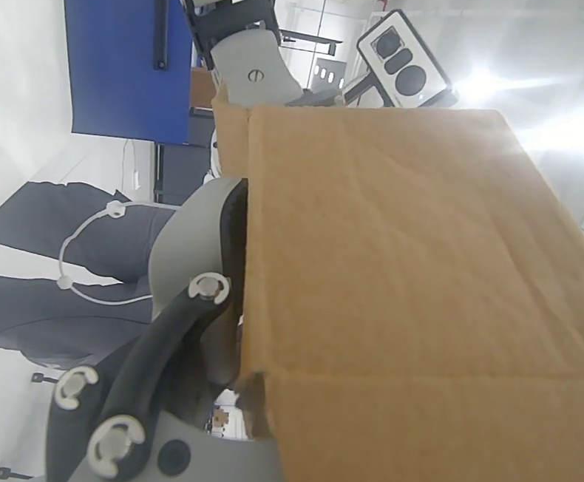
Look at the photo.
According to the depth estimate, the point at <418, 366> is 7 cm from the camera.
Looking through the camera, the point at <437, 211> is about 9 cm away.
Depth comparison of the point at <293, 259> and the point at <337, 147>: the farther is the point at <337, 147>.
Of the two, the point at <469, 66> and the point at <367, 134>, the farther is the point at <469, 66>.
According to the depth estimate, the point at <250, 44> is 19 cm from the camera.
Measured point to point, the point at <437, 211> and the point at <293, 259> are 4 cm apart.
